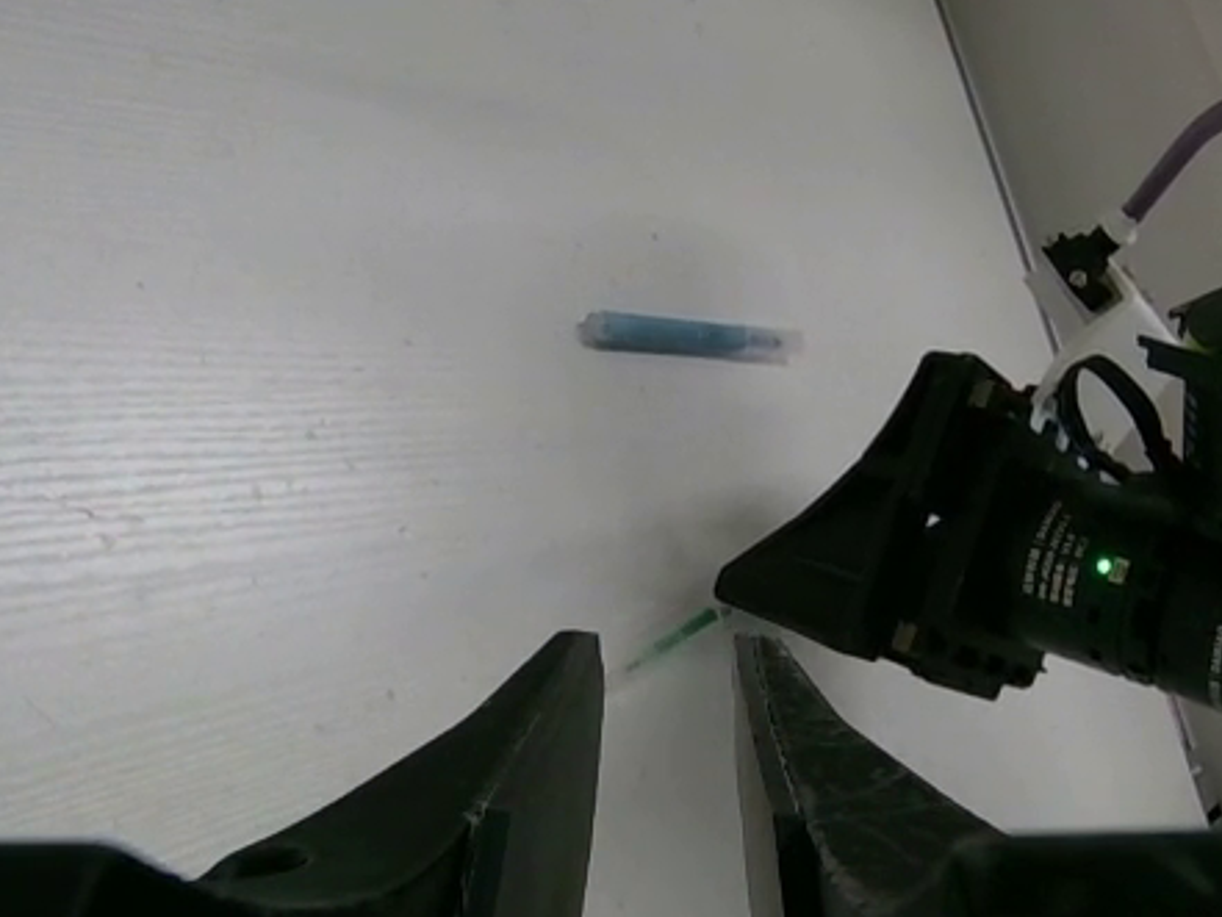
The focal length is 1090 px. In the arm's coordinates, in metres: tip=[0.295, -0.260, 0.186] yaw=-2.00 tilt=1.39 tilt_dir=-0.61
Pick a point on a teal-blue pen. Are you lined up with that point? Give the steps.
Teal-blue pen: at (691, 339)
Spot straight below the gripper: (201, 818)
Error right in the picture ≈ 0.154 m
Error up in the picture ≈ 0.206 m
Picture right, in the arm's axes = (cos(yaw), sin(yaw)) = (cos(-2.00), sin(-2.00)) = (-0.416, -0.909)
Picture up, in the arm's axes = (-sin(yaw), cos(yaw)) = (0.909, -0.416)
Move = error right · picture right + error up · picture up = 0.154 · (-0.416, -0.909) + 0.206 · (0.909, -0.416) = (0.123, -0.226) m
Target = tip + move = (0.295, -0.260) + (0.123, -0.226) = (0.418, -0.486) m
Distance to move = √(0.123² + (-0.226)²) = 0.257 m
Lined up (within 0.02 m)? 0.257 ≥ 0.02, so no
